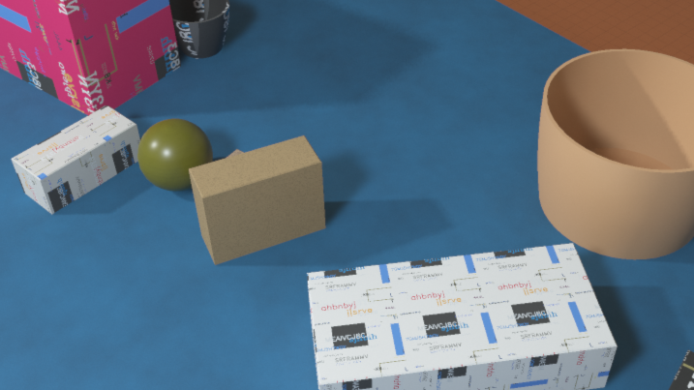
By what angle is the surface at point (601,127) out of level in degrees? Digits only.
82
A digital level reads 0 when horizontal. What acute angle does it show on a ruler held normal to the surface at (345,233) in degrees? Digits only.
90
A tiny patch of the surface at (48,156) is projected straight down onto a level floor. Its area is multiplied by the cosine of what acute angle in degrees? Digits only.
0
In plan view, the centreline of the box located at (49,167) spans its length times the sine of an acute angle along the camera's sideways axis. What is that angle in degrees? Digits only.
43
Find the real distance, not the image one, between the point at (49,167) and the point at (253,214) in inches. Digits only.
7
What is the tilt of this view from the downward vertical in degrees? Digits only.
46
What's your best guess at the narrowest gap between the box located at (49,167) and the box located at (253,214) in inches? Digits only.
4
